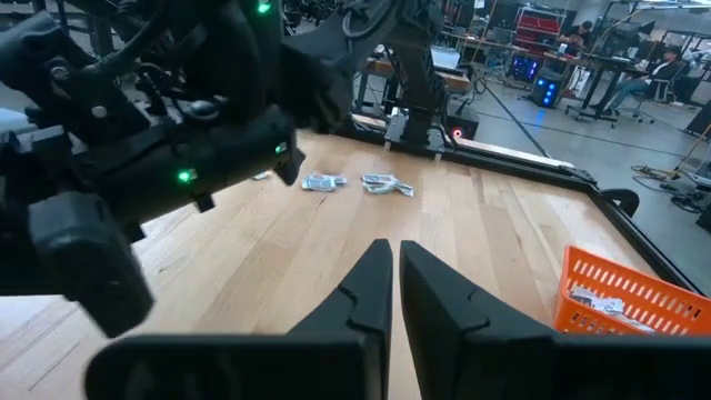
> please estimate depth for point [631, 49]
407.7cm
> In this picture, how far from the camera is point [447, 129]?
74.7cm
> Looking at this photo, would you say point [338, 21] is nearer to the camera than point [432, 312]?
no
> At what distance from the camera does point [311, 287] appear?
35.0cm
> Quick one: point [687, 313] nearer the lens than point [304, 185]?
yes
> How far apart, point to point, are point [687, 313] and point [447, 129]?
48.5cm
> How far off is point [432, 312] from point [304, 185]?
47.1cm
